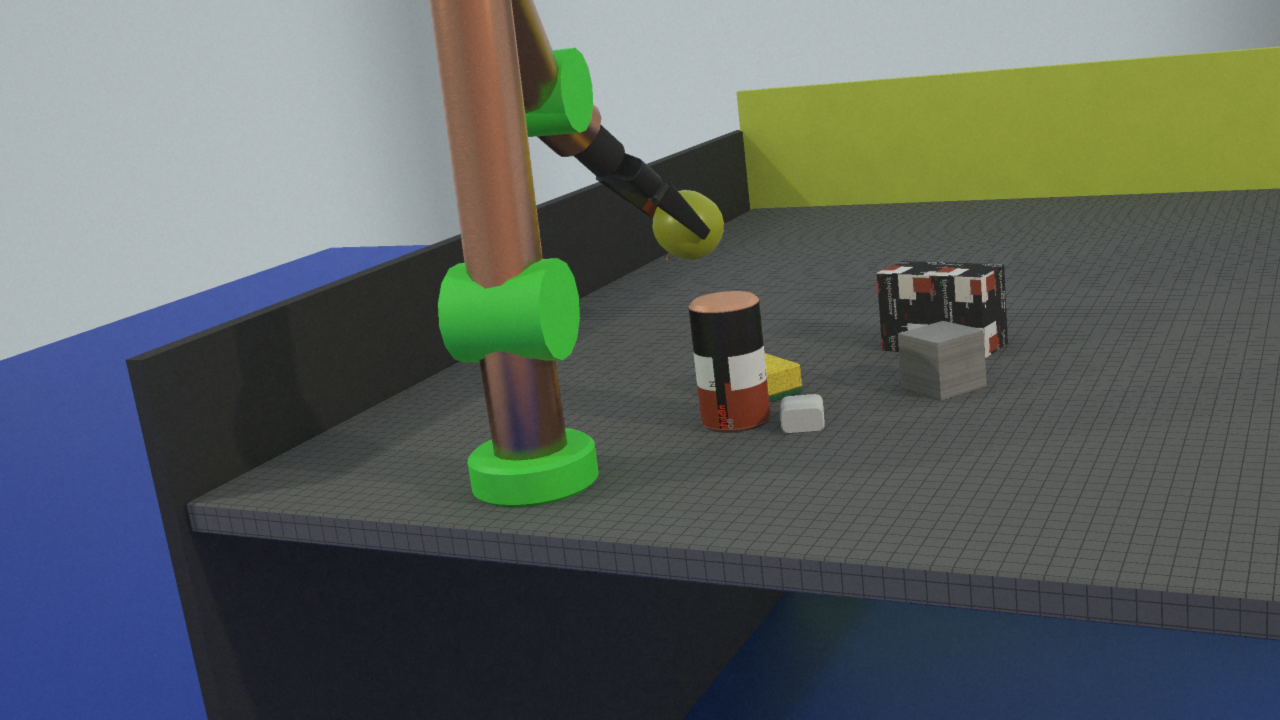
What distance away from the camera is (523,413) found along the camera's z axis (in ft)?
3.737

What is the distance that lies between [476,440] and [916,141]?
4.037ft

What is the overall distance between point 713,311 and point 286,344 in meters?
0.454

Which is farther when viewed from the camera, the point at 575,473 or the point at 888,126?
the point at 888,126

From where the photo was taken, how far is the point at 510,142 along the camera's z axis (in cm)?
109.3

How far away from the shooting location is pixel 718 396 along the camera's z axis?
125.3 centimetres

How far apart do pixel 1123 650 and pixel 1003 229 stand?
786 mm

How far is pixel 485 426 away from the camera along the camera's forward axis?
137.4 centimetres

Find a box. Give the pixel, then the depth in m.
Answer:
[942, 299], 1.404 m

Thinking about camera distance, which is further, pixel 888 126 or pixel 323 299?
pixel 888 126

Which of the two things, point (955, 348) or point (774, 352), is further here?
point (774, 352)

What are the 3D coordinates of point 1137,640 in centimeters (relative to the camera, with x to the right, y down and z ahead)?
(85.0, 47.9, 230.9)

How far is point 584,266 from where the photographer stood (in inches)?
75.72

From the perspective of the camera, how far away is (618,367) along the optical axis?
1.529 metres

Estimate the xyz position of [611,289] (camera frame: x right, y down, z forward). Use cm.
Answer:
(-4.1, -10.1, 193.5)

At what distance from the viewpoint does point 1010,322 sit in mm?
1515

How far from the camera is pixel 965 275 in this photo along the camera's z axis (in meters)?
1.383

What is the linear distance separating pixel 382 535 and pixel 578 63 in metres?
0.526

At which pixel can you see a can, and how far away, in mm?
(729,361), 1240 mm
